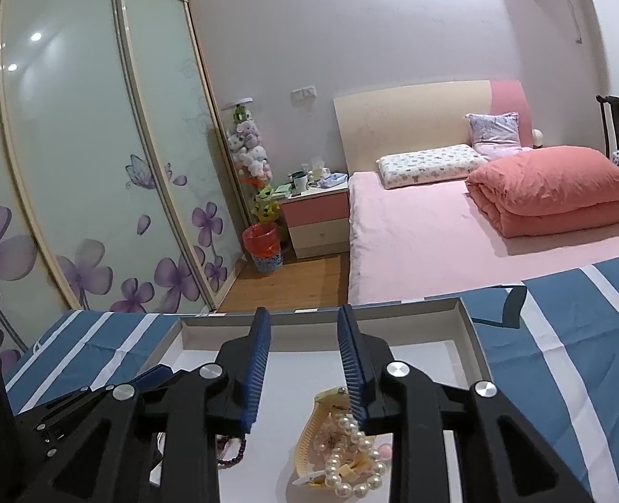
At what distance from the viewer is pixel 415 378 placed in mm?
75

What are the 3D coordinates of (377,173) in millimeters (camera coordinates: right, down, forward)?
(471, -534, 1938)

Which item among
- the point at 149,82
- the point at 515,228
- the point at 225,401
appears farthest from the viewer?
the point at 149,82

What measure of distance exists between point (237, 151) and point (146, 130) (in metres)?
0.767

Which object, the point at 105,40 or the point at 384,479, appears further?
the point at 105,40

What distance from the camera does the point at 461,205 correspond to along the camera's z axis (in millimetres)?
1233

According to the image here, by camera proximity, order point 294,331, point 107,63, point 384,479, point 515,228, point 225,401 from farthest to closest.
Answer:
1. point 107,63
2. point 515,228
3. point 294,331
4. point 384,479
5. point 225,401

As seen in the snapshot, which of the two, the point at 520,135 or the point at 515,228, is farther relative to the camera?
the point at 520,135

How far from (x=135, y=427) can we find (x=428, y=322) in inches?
10.69

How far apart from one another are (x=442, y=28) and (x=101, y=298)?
2.584m

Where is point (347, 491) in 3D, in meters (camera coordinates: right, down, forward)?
(0.022, 0.137, 0.125)

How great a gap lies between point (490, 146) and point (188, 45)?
2262mm

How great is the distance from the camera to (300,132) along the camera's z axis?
6.640ft

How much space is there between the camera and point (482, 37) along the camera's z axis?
1.446 metres

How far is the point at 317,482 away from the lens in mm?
147

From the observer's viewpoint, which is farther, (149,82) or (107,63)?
(149,82)

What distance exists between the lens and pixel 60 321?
1.536ft

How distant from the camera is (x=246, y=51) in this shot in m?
1.783

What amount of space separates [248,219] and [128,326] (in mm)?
1989

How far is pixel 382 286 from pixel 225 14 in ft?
7.327

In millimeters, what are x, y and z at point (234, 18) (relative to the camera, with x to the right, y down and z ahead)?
(-559, -1757, 1656)

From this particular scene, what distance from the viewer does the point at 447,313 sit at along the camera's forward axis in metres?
0.268

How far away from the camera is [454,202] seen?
128.5 centimetres
